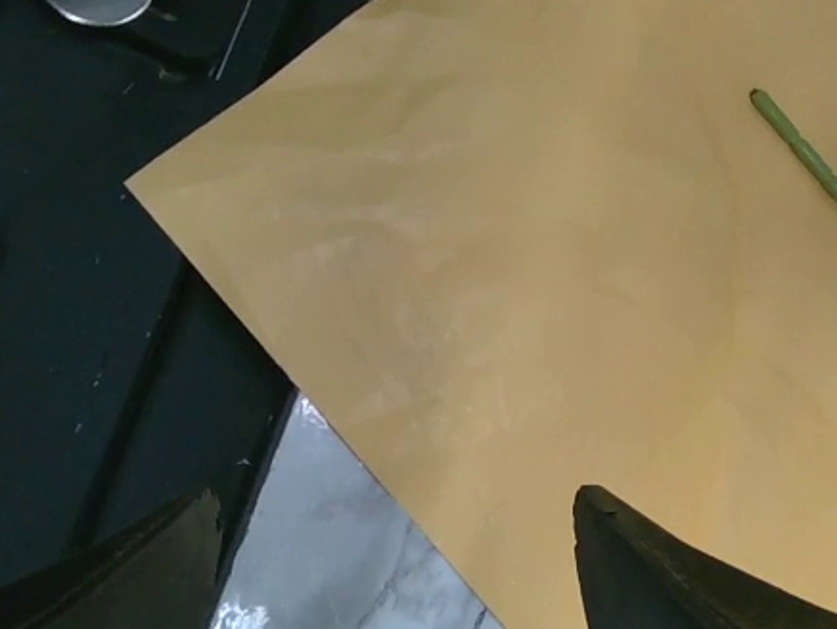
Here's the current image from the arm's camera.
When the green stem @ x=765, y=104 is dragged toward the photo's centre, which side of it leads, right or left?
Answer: left
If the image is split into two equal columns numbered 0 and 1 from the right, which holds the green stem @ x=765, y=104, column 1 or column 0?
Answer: column 0
